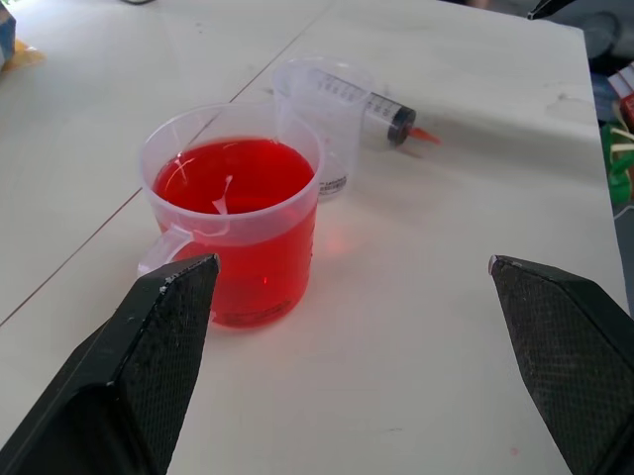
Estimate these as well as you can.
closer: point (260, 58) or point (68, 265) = Point (68, 265)
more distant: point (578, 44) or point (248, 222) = Point (578, 44)
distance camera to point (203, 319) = 90 millimeters
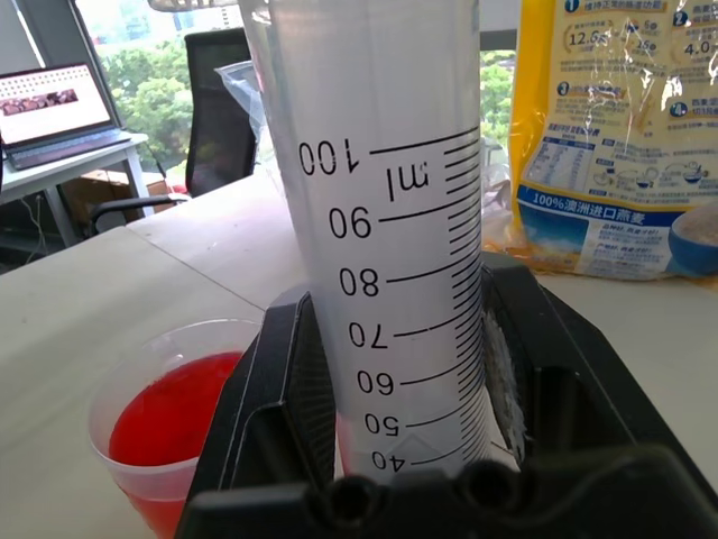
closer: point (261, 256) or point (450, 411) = Point (450, 411)
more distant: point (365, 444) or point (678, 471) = Point (365, 444)
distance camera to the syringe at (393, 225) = 65 millimeters
